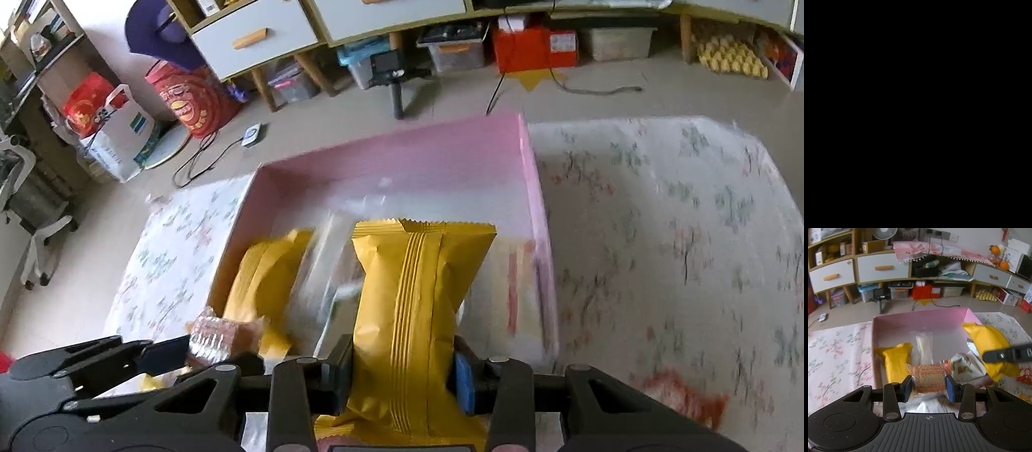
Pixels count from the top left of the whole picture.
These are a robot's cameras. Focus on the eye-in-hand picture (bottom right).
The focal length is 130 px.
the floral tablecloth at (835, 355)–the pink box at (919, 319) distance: 8.8 in
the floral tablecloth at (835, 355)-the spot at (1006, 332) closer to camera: the floral tablecloth at (835, 355)
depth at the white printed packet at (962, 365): 8.1 in
